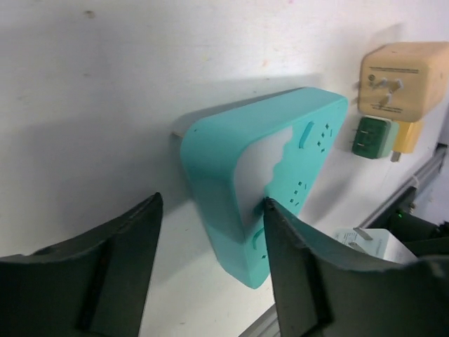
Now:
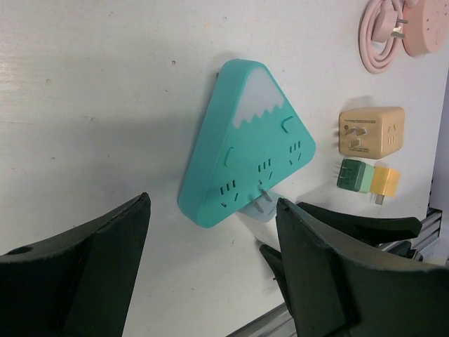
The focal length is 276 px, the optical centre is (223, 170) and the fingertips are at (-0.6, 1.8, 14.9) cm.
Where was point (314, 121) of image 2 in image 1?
[331, 74]
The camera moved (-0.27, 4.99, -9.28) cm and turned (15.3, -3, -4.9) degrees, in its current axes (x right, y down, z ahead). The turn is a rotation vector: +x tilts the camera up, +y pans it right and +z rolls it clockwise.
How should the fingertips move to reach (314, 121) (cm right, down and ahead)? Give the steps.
Match in image 1: (331, 74)
Lens distortion: small
With the camera's turn undone = (331, 74) rotated by (-15.3, 3, 4.9) degrees = (347, 160)
Shift in y = 160 - 121 = 39 px
Pixels from centre = 160 - 170 = -10 px
Depth = (focal length * move down - pixels from centre * move ahead) / shift = (276 * 4.99 - (-10) * (-9.28)) / 39 = (1377.24 - 92.8) / 39 = 1284.44 / 39 = 32.9 cm
Right of the camera = (x - centre x) * depth / focal length = (314 - 223) * 32.9 / 276 = 10.8 cm
Down from the camera = (y - centre y) * depth / focal length = (121 - 170) * 32.9 / 276 = -5.8 cm
Offset = (right, down, depth) - fingertips = (10.8, -5.8, 32.9) - (-0.6, 1.8, 14.9) = (11.4, -7.6, 18.0) cm
Between the fingers? no
